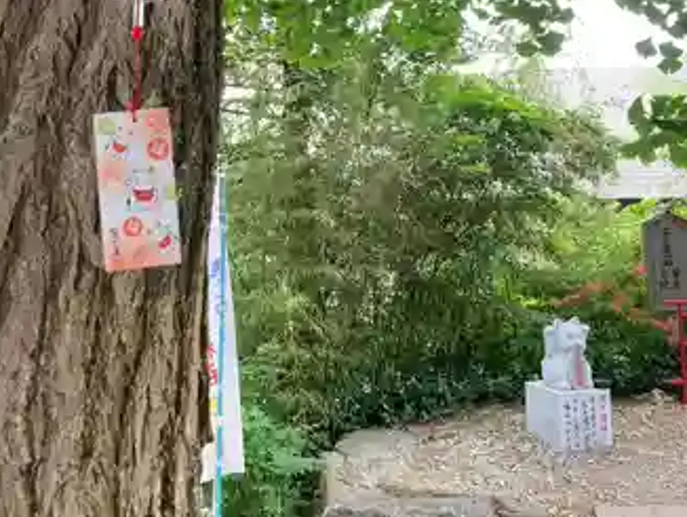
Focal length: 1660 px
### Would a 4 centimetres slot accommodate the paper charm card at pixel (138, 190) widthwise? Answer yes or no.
No

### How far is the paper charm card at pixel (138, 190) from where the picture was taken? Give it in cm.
154

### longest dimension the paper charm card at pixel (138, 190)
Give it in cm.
14

